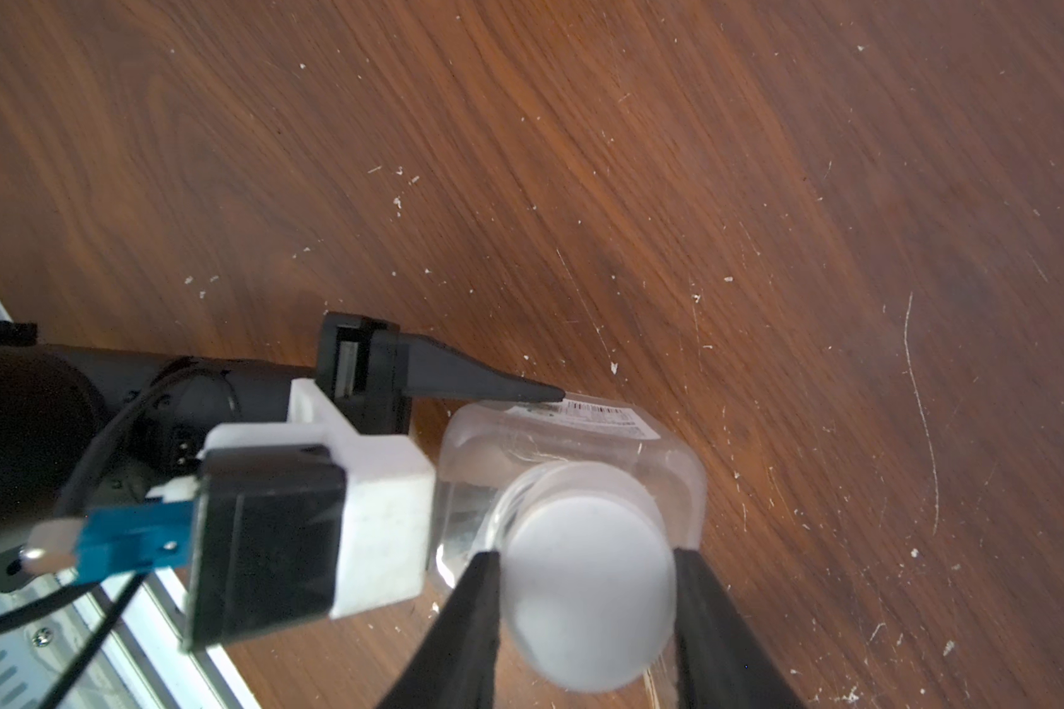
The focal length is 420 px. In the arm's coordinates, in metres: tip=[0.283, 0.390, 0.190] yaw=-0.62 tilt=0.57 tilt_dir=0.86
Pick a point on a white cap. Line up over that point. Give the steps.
White cap: pixel (587, 557)
Spot straight below the gripper: (571, 575)
Error right in the image ≈ 0.003 m
Error up in the image ≈ 0.006 m
Image right, in the arm's axes = (cos(yaw), sin(yaw)) = (cos(-0.62), sin(-0.62)) = (0.814, -0.581)
Image up, in the arm's axes = (-sin(yaw), cos(yaw)) = (0.581, 0.814)
Move = error right × image right + error up × image up = 0.003 × (0.814, -0.581) + 0.006 × (0.581, 0.814) = (0.006, 0.003) m
New position = tip + move = (0.283, 0.390) + (0.006, 0.003) = (0.289, 0.393) m
Length of the move = √(0.006² + 0.003²) = 0.007 m
Already lined up (within 0.02 m)? 0.007 < 0.02, so yes
